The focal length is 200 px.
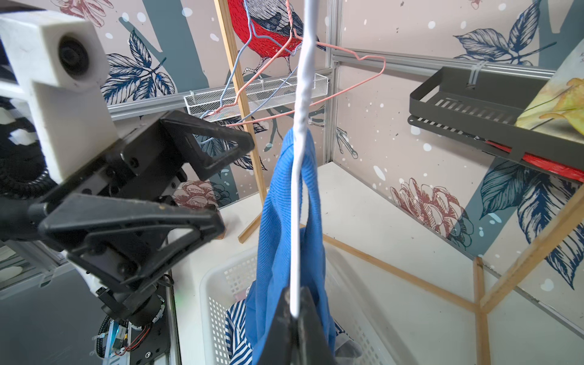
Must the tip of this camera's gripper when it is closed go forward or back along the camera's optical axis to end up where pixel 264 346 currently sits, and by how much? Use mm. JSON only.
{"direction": "back", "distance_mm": 31}

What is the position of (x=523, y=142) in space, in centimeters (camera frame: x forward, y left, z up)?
(30.7, -34.8, 5.3)

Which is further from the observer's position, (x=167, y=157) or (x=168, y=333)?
(x=168, y=333)

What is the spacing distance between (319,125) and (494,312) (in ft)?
2.465

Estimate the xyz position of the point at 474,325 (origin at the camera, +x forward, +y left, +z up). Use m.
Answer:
(0.435, -0.387, -0.290)

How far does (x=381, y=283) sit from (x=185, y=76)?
0.740 metres

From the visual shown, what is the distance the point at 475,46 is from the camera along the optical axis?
452 mm

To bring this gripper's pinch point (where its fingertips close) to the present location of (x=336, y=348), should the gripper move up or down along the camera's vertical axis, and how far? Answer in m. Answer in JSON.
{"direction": "down", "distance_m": 0.202}

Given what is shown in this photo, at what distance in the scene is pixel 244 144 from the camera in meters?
0.191

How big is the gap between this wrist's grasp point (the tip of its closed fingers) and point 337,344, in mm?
317

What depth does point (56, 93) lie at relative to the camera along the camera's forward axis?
0.114 meters

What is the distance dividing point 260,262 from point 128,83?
620 millimetres

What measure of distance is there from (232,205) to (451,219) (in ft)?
2.356

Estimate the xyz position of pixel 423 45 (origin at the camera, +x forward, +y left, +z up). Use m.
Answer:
(0.530, -0.339, 0.327)

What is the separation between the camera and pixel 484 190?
1.736ft

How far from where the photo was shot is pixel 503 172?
0.487 metres

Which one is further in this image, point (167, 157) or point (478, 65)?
point (478, 65)

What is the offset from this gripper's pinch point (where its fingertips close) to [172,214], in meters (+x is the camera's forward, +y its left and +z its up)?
(0.020, 0.068, 0.033)

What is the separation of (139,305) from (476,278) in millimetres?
770

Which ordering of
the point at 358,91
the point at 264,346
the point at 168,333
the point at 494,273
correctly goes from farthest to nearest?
the point at 358,91, the point at 494,273, the point at 168,333, the point at 264,346

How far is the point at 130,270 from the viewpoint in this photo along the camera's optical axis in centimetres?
12.8

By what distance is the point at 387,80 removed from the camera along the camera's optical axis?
2.118 feet

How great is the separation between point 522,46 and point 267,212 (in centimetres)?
59.3

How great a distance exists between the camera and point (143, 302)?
0.424 meters

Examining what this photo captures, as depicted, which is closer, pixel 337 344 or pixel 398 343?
pixel 337 344

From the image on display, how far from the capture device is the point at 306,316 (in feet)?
0.245

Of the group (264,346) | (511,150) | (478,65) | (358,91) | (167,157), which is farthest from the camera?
(358,91)
